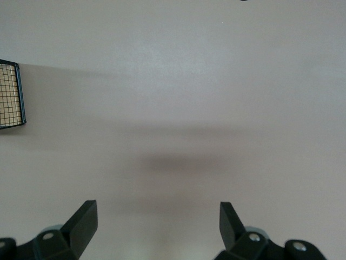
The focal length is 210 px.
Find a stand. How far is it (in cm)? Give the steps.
Position in the image: (9, 95)
Edge pixels: (13, 62), (13, 127)
Apparent size = 127 - 62 = 65 px
Actual size ≈ 16.2 cm
Depth = focal length * actual size / apparent size = 210 * 16.2 / 65 = 52.3 cm
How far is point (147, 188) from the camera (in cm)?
59.0
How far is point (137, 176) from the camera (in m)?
0.584
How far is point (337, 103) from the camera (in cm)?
54.8
